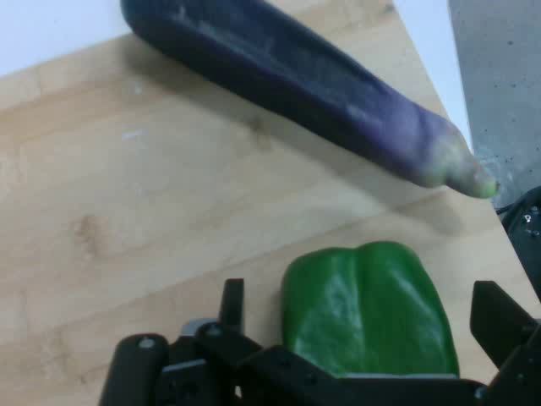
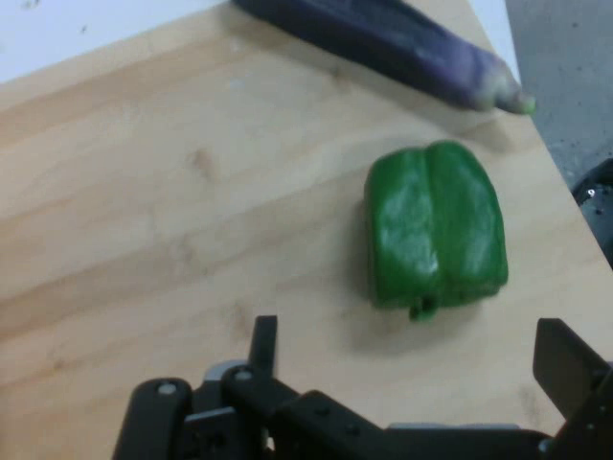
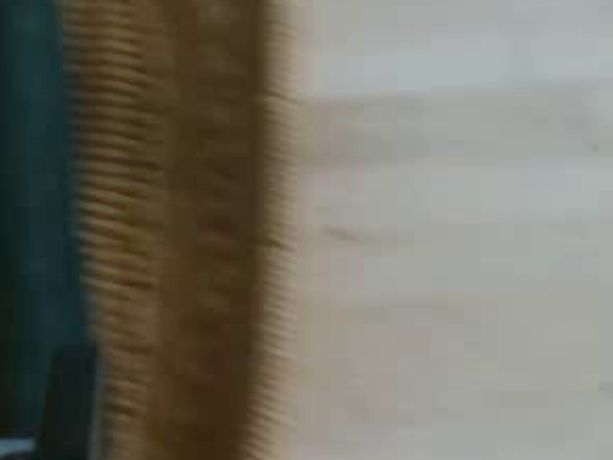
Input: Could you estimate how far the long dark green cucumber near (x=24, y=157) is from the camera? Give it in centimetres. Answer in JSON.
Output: {"result_cm": 39.5}
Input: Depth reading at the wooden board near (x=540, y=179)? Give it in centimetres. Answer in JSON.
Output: {"result_cm": 43.7}
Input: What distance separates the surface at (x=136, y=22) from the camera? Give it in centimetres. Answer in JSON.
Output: {"result_cm": 44.3}
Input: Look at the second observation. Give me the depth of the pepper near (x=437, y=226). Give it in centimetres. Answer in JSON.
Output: {"result_cm": 26.4}
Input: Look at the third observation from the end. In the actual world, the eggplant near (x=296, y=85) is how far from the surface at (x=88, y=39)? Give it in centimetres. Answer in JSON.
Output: {"result_cm": 12.4}
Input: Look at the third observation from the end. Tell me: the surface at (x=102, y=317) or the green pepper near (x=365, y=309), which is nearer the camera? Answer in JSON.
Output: {"result": "green pepper near (x=365, y=309)"}
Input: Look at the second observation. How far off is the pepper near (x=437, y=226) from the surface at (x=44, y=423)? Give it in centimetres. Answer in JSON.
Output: {"result_cm": 23.0}
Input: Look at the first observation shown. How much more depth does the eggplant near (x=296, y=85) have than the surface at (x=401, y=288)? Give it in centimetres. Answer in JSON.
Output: {"result_cm": 4.8}
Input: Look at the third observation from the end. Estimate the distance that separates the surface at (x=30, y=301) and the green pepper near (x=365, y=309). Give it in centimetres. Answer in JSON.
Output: {"result_cm": 15.8}
